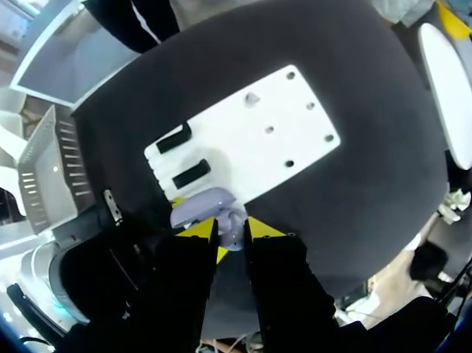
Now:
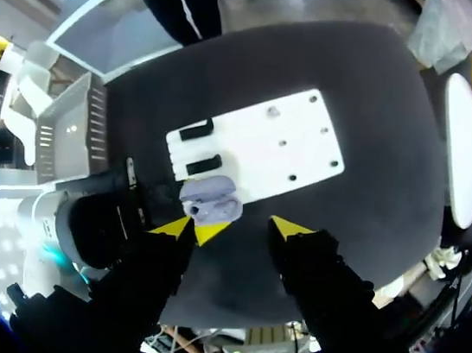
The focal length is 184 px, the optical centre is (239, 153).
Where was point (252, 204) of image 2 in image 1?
[255, 200]
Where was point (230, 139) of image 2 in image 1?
[212, 138]
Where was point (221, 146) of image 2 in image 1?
[205, 148]
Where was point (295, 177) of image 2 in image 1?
[292, 162]
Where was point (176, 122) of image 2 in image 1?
[151, 134]
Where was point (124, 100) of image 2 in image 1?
[94, 125]
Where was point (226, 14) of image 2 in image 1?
[182, 13]
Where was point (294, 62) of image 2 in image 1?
[261, 42]
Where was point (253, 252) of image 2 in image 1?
hidden
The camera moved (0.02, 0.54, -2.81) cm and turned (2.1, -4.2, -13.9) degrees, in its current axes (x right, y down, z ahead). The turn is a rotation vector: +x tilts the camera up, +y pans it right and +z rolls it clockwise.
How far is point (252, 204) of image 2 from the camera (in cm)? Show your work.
In image 1: (255, 200)
Lens distortion: small
Without the rotation = (255, 200) rotated by (-2.1, 4.2, 13.9) degrees = (256, 212)
Shift in y = 212 - 204 = 8 px, too small to triangulate
Estimated depth: about 30.4 cm
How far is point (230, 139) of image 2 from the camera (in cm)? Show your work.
In image 1: (212, 138)
Lens distortion: small
Without the rotation = (212, 138) rotated by (-2.1, 4.2, 13.9) degrees = (229, 140)
Shift in x = 229 - 230 = -1 px, too small to triangulate
Estimated depth: about 31.0 cm
